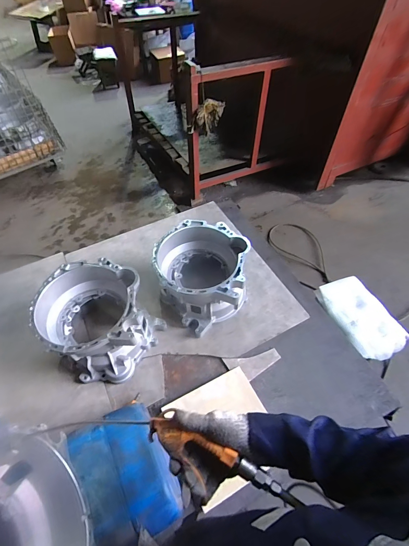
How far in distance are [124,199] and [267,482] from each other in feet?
6.74

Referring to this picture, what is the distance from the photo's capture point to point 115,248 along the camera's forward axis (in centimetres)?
135.1

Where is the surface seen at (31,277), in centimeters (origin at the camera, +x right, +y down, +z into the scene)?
(-77.3, 2.2, 130.7)

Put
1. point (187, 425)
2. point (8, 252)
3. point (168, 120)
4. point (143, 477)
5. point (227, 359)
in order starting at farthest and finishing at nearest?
point (168, 120), point (8, 252), point (227, 359), point (143, 477), point (187, 425)

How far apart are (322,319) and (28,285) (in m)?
1.23

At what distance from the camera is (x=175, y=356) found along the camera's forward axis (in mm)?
1048

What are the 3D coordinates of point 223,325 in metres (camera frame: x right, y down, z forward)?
(0.071, 0.198, 1.092)

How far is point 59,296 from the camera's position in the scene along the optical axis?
976mm

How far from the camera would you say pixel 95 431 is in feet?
2.24

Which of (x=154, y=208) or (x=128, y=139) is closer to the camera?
(x=154, y=208)

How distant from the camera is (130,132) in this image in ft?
8.65

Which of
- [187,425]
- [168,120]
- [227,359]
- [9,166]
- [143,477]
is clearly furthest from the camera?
[168,120]

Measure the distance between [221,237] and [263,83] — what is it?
1160 millimetres

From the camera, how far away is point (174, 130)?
242.1 cm

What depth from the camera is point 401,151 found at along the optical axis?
212.4 cm

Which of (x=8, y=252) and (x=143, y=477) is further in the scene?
(x=8, y=252)

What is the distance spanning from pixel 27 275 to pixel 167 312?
0.67 meters

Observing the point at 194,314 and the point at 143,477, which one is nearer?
the point at 143,477

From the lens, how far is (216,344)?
1.05 m

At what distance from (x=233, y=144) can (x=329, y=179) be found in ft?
2.30

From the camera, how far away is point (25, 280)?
1.29 metres

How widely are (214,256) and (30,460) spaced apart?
0.79 meters

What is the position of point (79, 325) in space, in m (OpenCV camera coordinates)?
(-0.461, 0.195, 1.079)
